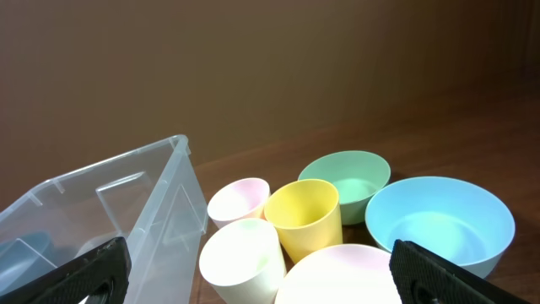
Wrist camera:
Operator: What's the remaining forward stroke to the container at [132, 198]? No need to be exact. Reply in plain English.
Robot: About 30 centimetres, forward only.
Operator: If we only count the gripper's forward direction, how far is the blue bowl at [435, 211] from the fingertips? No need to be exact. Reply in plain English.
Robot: It's 18 centimetres.
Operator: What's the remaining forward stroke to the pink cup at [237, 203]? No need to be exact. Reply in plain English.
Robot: 22 centimetres along the approach axis.
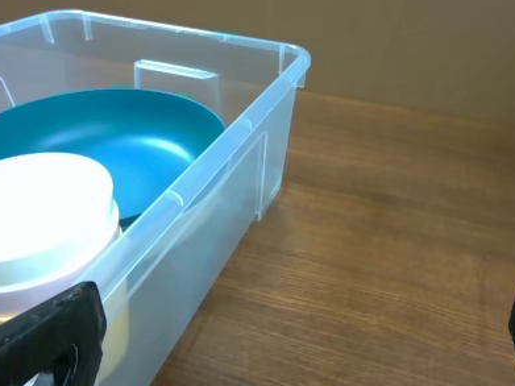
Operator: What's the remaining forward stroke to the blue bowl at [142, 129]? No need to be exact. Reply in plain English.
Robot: About 32 centimetres, forward only.
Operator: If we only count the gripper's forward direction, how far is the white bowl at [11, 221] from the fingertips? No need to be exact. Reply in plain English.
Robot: It's 8 centimetres.
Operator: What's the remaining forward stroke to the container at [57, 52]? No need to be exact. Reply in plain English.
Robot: 36 centimetres along the approach axis.
